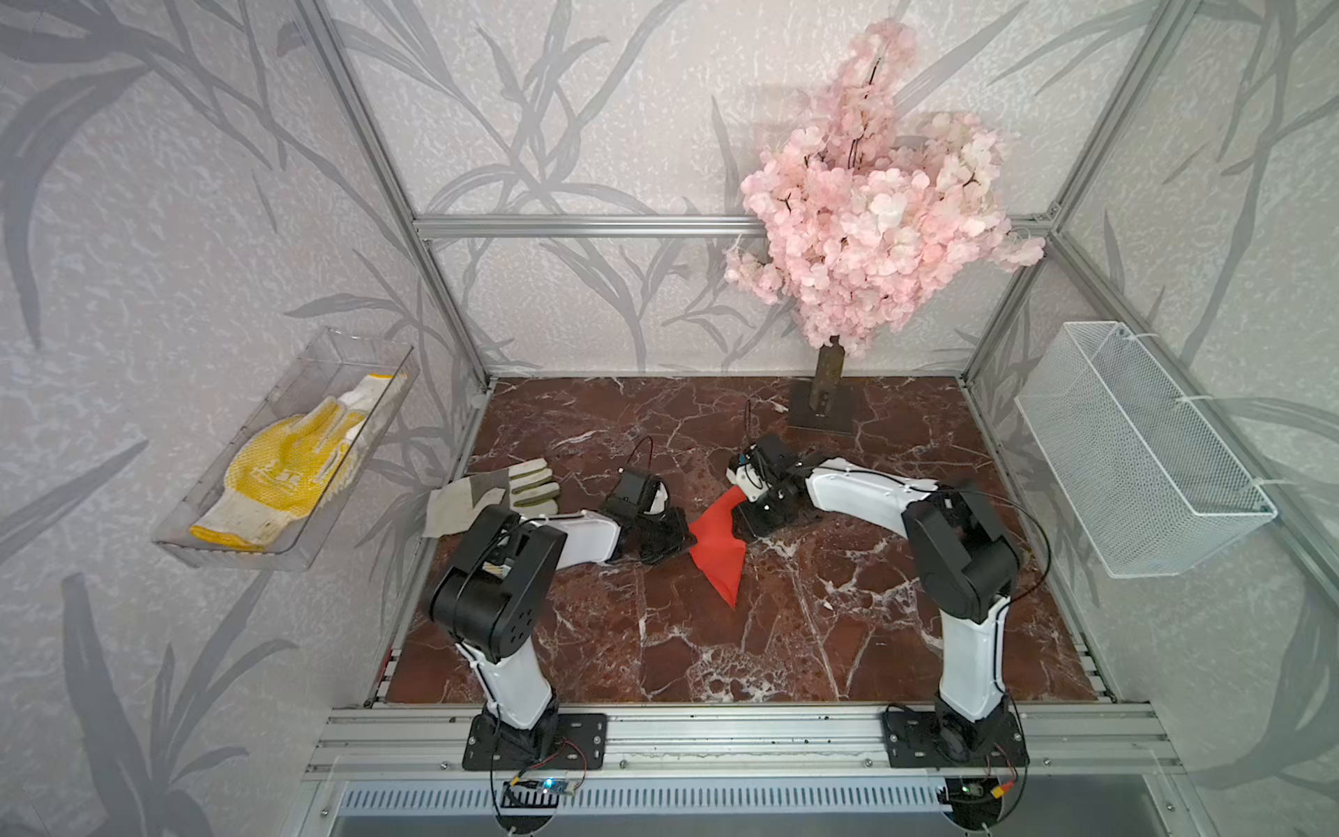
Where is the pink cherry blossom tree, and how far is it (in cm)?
(868, 222), 61.0 cm
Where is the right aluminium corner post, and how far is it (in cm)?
(1170, 18), 71.6 cm
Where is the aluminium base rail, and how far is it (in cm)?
(356, 743), 76.9 cm
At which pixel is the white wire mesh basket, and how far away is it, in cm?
(1161, 497), 61.9 cm
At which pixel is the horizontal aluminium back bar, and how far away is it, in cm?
(432, 227), 95.4 cm
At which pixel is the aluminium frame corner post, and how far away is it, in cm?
(323, 12), 71.8 cm
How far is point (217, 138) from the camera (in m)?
0.602
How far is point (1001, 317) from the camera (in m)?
1.115
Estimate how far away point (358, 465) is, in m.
0.666
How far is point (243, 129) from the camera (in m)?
0.635
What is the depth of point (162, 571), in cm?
54.2
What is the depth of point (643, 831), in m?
0.689
